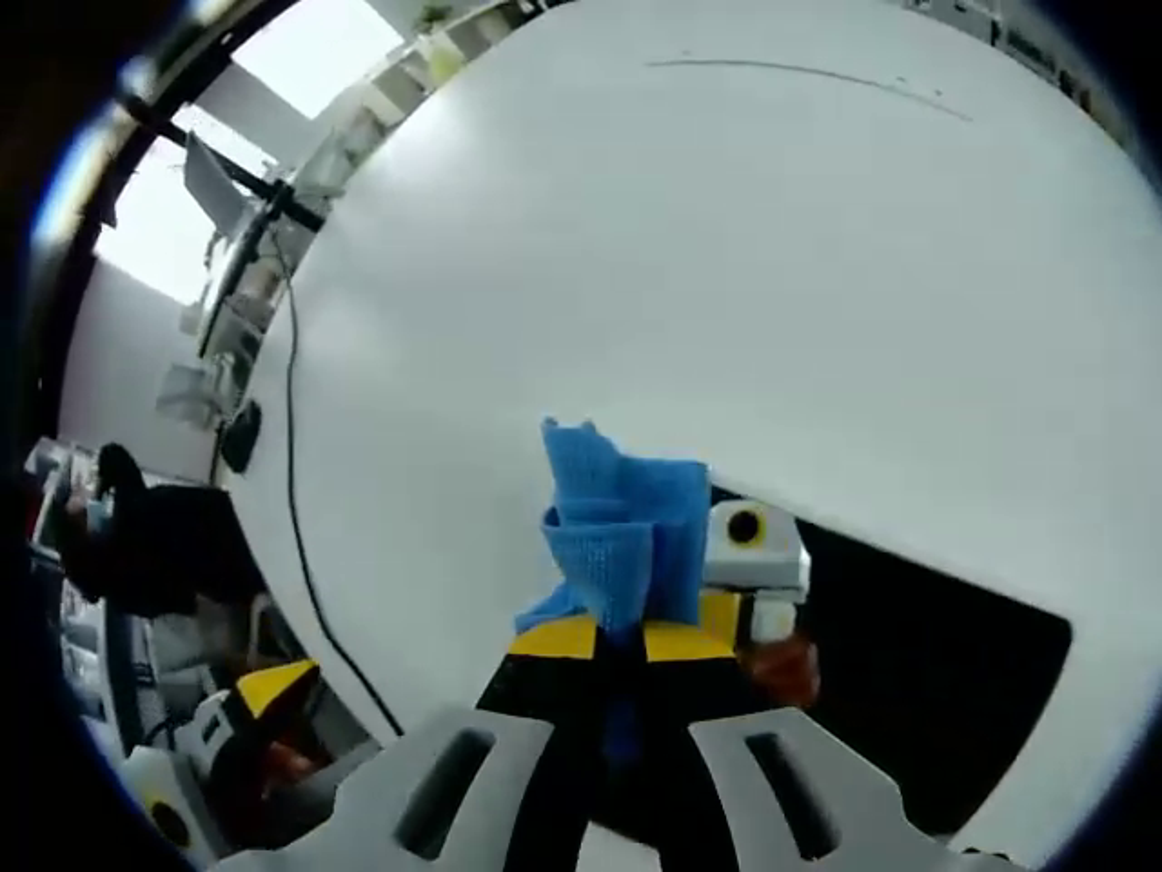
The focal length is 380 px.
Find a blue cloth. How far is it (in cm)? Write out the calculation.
Position in the image: (623, 527)
Endpoints: (544, 525), (704, 544)
Size in the image = sqrt((704 - 544)**2 + (544 - 525)**2) = 161 px
True size ~ 4.5 cm
Distance = focal length * true size / size in the image = 380 * 4.5 / 161 = 10.6 cm
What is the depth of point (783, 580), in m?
0.106
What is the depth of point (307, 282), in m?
0.341
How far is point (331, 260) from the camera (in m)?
0.322
